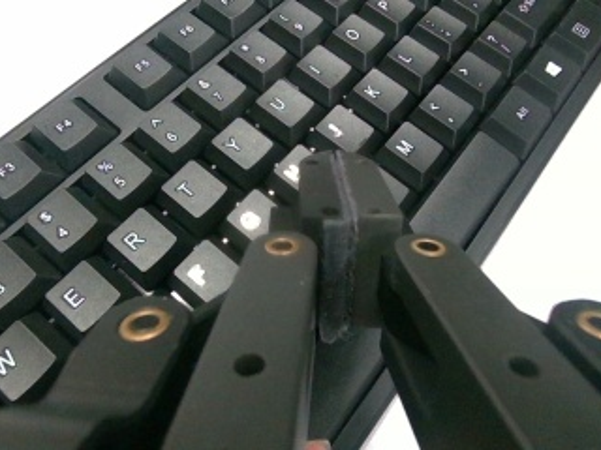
### What's the spatial distance between the surface at <479, 152> and the surface at <382, 57>? Round it. Write numbers in words.
five centimetres

### how far away is the surface at <536, 165> from the camera in this shot
Round it. Write numbers in words.
thirteen centimetres

### Find the distance between the surface at <382, 57> and the camera. Round it. Write numbers in words.
fourteen centimetres

### Using depth, how far is the surface at <246, 304> from the surface at <354, 59>? Round it. Write numbers in words.
ten centimetres

### For the surface at <479, 152> and the surface at <92, 349>, whose distance to the camera is larger?
the surface at <479, 152>

### Say how far the surface at <92, 349> is from the surface at <200, 278>. Round it. Write numbers in words.
four centimetres

